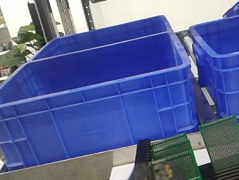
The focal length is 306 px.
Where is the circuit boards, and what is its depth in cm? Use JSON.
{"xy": [225, 142], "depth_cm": 47.3}
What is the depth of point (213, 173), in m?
0.47
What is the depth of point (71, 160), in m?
0.63
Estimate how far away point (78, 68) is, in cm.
86.2
